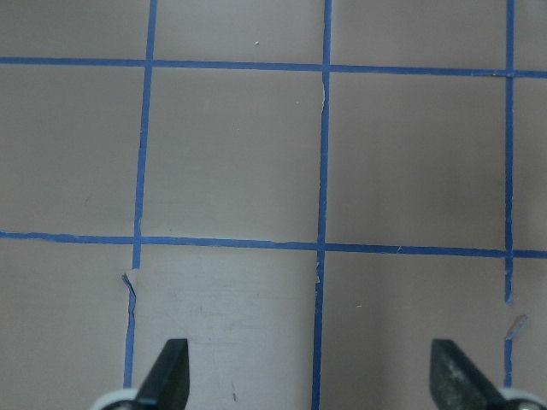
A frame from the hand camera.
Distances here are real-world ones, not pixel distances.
- the spot at (328,341) distance from the spot at (91,164): 0.389 m
- est. distance the spot at (314,254) to the spot at (308,218): 0.048 m
- depth to the spot at (308,218): 0.517 m
- depth to the spot at (198,328): 0.510 m
